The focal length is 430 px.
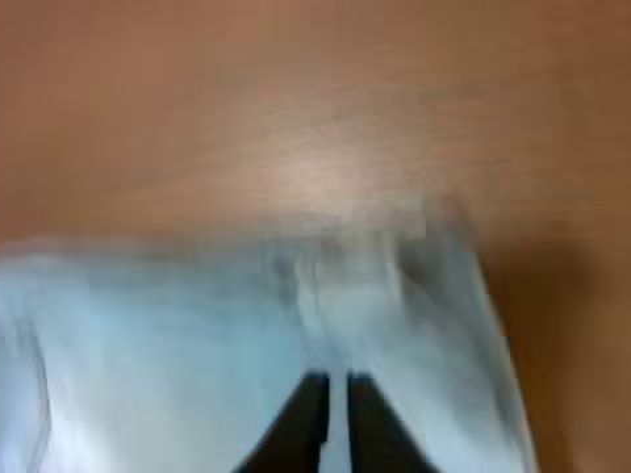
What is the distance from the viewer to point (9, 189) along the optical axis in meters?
0.384

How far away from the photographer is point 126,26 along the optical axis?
26.1 cm

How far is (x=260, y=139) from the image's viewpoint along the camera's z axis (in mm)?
191

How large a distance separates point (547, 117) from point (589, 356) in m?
0.068

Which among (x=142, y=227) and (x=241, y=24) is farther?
(x=142, y=227)

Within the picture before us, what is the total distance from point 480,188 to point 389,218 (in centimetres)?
3.3

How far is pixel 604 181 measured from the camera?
11.0 centimetres

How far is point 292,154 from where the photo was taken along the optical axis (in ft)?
0.587

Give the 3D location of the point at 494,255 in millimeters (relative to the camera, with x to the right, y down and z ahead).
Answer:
(55, 6, 128)

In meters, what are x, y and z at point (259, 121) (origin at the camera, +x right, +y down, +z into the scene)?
(-0.025, -0.051, 0.191)

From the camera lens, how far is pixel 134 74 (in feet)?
0.838

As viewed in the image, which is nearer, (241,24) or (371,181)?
(371,181)

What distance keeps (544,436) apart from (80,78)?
33.4cm

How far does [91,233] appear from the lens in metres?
0.289

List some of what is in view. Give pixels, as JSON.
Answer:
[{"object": "pale cloth", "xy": [184, 343]}]

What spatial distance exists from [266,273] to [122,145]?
0.461 ft

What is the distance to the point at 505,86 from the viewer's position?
12.6 cm

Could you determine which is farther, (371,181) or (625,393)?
(371,181)
